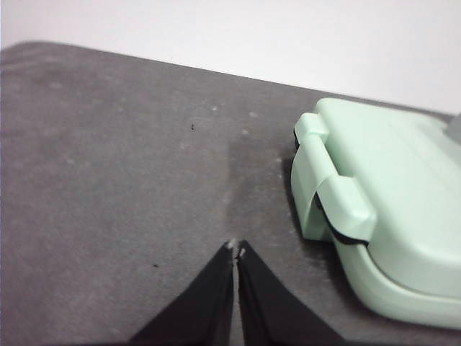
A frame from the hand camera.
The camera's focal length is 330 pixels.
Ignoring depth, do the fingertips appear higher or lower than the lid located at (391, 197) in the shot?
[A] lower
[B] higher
A
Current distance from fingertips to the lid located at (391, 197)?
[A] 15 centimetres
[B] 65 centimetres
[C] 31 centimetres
A
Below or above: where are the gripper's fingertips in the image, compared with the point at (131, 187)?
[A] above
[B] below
B
